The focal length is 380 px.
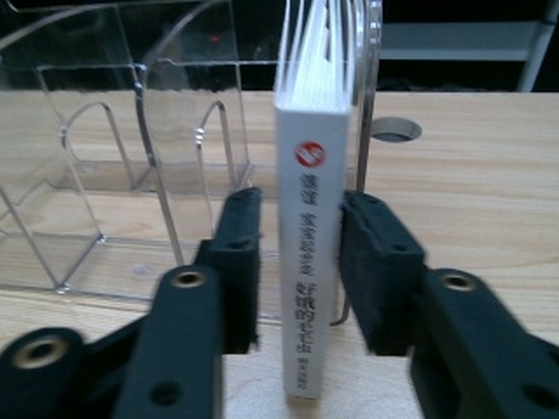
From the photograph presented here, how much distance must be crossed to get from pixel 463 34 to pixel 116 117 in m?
1.647

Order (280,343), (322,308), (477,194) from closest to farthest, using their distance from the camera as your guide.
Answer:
(322,308), (280,343), (477,194)

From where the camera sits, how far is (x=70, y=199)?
21.5 centimetres

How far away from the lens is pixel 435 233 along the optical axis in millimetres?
238

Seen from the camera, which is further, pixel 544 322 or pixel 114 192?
pixel 114 192

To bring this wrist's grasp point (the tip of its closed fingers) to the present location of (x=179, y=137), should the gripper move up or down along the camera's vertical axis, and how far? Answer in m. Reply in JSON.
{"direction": "up", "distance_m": 0.039}

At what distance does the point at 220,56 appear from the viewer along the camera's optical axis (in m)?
0.220

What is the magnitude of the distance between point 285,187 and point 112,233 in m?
0.206

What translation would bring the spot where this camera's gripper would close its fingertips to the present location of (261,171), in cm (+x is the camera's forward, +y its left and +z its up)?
(18.9, 2.1, 3.6)

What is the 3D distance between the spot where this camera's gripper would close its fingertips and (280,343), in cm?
9.4

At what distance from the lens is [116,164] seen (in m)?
0.324

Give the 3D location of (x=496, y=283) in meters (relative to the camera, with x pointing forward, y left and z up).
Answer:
(0.205, -0.116, -0.040)

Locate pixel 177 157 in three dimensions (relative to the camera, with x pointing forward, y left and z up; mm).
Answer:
(168, 46, 23)

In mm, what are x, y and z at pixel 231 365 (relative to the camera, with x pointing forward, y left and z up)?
(177, 23, -73)

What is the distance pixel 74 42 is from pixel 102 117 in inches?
8.41

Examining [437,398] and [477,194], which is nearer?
[437,398]

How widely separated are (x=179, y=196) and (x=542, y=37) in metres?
1.771

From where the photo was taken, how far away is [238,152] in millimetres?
276

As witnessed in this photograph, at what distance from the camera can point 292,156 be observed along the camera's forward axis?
0.269 ft

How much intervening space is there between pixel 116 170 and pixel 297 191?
0.893 ft

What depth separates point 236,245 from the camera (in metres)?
0.078

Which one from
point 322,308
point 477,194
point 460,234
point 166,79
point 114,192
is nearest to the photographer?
point 322,308

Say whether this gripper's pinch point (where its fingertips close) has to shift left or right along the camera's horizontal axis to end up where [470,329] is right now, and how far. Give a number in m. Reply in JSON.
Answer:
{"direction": "right", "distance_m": 0.023}

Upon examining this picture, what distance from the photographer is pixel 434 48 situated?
1562 millimetres

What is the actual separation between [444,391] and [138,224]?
237 millimetres

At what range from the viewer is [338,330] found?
189 mm
